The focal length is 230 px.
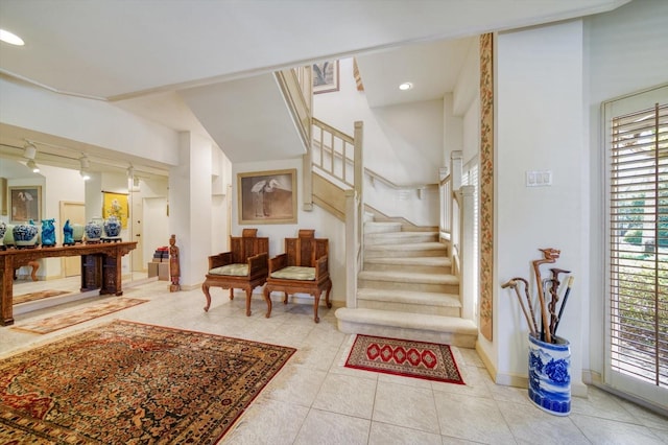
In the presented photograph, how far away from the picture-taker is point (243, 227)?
3898 millimetres

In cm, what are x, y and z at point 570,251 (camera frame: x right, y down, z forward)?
(169, 21, 167)

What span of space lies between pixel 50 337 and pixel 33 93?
8.91 feet

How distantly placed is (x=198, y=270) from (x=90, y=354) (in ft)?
7.80

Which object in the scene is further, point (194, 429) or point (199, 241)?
point (199, 241)

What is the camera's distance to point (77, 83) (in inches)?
96.9

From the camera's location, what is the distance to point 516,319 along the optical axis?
68.7 inches

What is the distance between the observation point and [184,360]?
2035 millimetres

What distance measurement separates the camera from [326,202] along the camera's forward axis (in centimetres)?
347

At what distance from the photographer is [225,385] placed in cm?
173

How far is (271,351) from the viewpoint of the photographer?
85.8 inches

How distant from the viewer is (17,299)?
340cm

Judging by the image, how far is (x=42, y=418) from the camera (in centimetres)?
144

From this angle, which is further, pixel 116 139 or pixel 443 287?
pixel 116 139

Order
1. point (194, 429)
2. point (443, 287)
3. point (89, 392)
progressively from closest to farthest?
point (194, 429) → point (89, 392) → point (443, 287)

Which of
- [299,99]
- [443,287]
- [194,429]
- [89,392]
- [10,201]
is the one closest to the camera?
[194,429]

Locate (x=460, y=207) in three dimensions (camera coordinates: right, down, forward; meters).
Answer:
(1.36, -0.16, 2.50)

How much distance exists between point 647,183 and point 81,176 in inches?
269

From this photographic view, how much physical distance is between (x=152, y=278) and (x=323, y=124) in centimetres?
482

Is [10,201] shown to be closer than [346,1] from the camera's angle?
No

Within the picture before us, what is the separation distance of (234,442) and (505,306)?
198 cm

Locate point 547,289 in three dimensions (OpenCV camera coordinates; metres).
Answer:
(1.54, 0.49, 1.69)

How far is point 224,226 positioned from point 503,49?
585 centimetres
